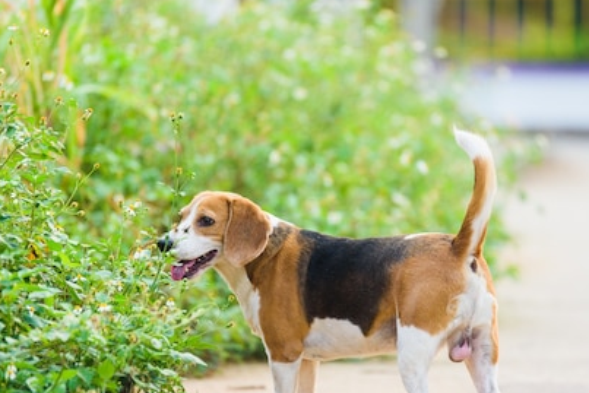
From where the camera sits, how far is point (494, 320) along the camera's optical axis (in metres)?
13.4

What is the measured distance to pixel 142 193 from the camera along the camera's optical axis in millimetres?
18951

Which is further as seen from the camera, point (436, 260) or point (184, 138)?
point (184, 138)

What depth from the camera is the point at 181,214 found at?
13.9 metres

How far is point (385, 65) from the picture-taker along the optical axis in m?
26.6

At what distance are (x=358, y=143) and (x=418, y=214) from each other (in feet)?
2.48

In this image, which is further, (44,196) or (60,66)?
(60,66)

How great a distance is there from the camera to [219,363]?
60.4 feet

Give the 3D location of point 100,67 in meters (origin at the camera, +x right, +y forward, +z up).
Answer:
(-1.02, 20.23, 0.67)

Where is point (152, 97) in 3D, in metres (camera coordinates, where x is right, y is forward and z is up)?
(-0.74, 20.16, 0.52)

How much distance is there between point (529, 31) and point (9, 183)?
60.7m

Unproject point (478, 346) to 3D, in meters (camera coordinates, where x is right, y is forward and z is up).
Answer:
(0.64, 13.46, -0.52)

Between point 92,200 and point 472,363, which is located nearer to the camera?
point 472,363

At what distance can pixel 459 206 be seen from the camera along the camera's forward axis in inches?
915

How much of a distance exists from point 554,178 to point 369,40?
20158 mm

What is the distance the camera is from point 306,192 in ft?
67.5

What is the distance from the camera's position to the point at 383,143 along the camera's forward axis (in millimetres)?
23468

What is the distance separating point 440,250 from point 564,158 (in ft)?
136

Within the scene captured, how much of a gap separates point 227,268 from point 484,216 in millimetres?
1153

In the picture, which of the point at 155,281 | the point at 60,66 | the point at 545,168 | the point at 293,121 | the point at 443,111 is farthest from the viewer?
the point at 545,168

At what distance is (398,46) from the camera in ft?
90.4

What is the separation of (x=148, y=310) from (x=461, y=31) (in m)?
61.1

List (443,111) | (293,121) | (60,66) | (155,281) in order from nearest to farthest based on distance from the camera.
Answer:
1. (155,281)
2. (60,66)
3. (293,121)
4. (443,111)
